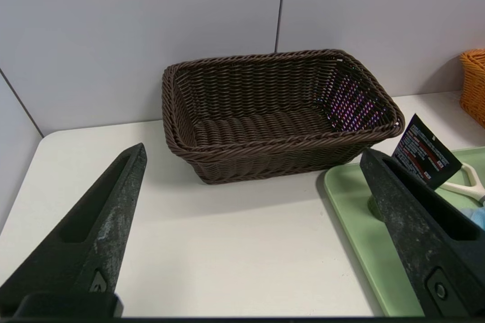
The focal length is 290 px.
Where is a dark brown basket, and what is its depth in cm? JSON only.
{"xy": [273, 115], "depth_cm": 50.1}
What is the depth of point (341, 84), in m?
0.463
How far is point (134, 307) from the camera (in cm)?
30.2
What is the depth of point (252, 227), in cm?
36.5
